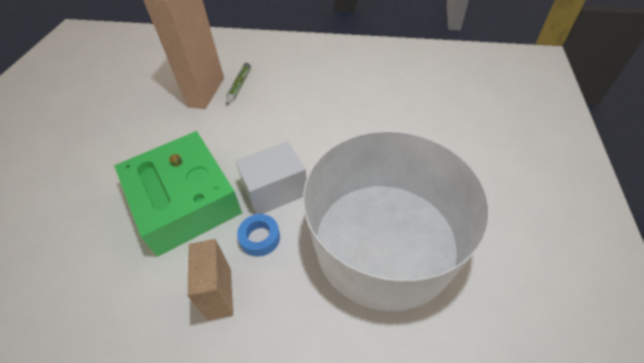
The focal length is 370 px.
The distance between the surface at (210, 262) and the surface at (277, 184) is 14.3 cm.
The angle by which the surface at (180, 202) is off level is 0 degrees.
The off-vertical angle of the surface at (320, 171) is 5 degrees.
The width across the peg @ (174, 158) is 1.6 cm.
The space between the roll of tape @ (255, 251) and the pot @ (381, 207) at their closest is 4.7 cm.
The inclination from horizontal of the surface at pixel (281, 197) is 90 degrees.
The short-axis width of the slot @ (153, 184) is 2.3 cm.
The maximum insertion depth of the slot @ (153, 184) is 1.3 cm.
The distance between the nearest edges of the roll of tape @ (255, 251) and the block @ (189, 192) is 2.4 cm.
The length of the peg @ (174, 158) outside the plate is 1.0 cm.
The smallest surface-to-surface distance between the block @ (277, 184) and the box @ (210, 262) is 8.4 cm.
